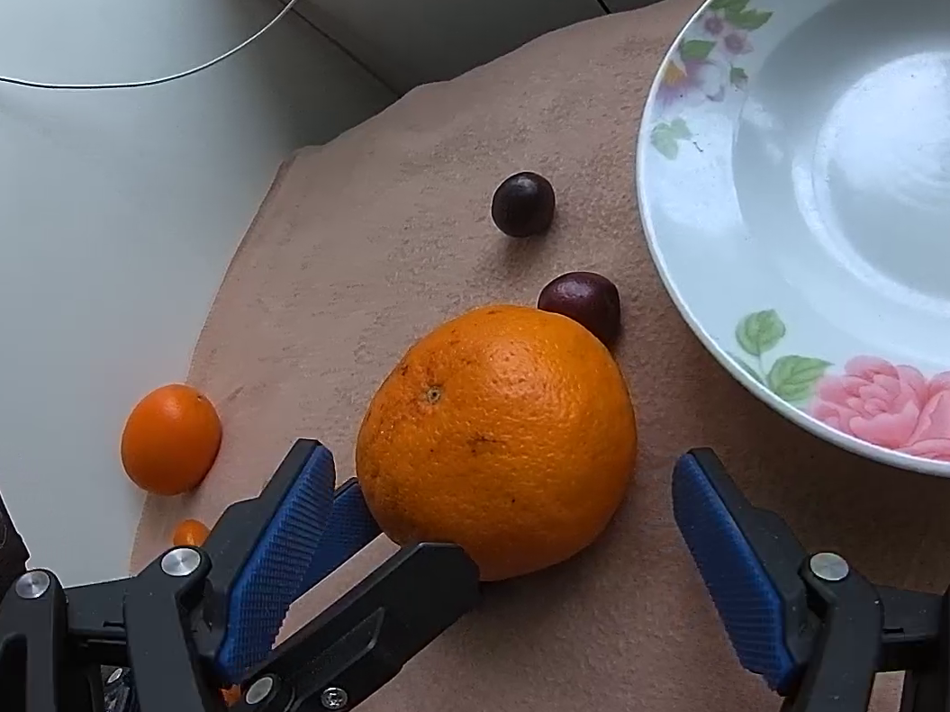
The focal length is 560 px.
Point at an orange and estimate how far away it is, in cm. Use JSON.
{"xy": [501, 439], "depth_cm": 11.2}
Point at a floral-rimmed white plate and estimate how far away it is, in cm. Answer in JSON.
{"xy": [926, 147], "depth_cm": 11.6}
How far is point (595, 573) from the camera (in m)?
0.134
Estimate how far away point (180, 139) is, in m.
0.378
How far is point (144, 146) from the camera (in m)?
0.353
